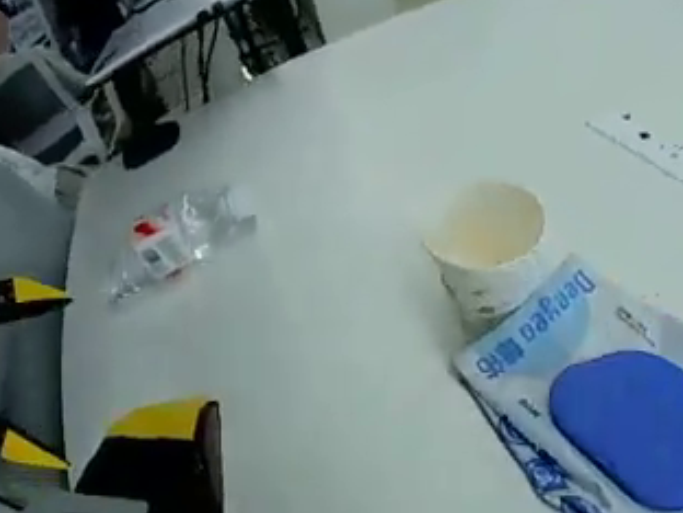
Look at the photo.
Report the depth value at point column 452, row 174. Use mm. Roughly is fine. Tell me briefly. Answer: 398 mm from the camera.
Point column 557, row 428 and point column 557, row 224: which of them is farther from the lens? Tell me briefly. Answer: It's point column 557, row 224.
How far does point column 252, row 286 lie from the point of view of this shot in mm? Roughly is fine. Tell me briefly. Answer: It's roughly 387 mm from the lens.
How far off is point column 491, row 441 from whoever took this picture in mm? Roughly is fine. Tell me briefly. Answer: That's 240 mm.
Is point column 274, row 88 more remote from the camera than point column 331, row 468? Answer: yep
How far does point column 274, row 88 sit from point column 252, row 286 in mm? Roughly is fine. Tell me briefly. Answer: Roughly 369 mm in a straight line.
